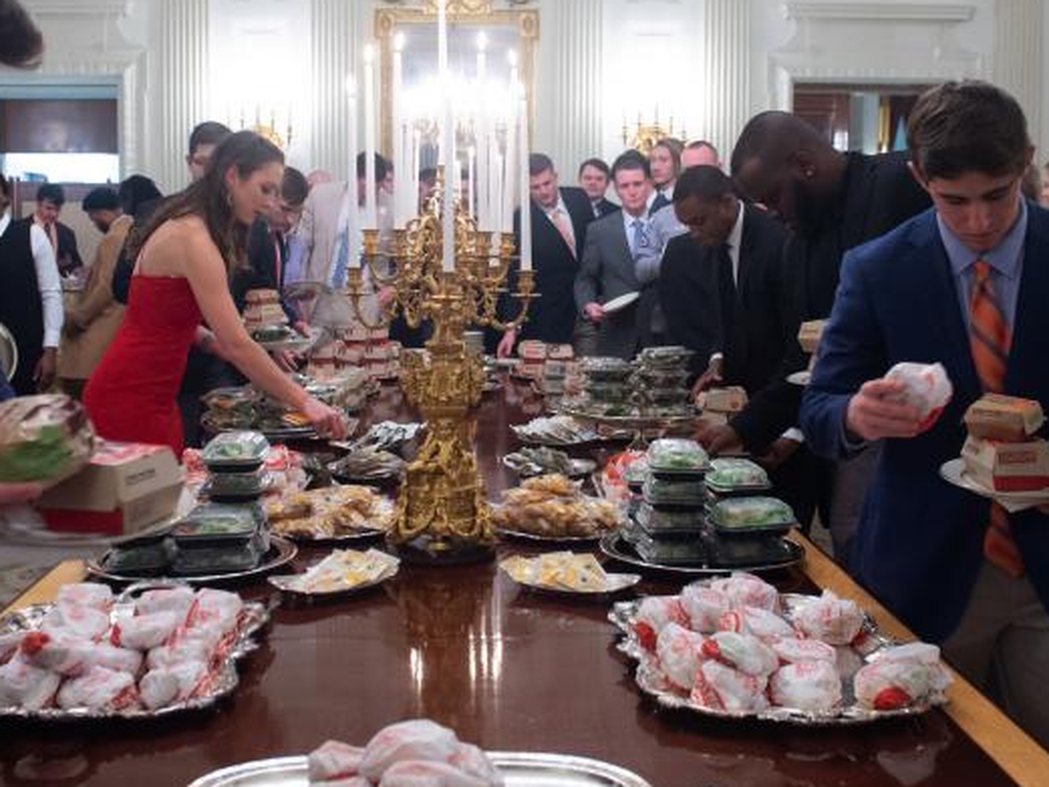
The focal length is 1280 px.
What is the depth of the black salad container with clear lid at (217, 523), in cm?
195.2
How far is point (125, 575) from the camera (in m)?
1.911
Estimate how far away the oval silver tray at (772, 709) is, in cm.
145.5
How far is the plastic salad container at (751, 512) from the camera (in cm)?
196.7
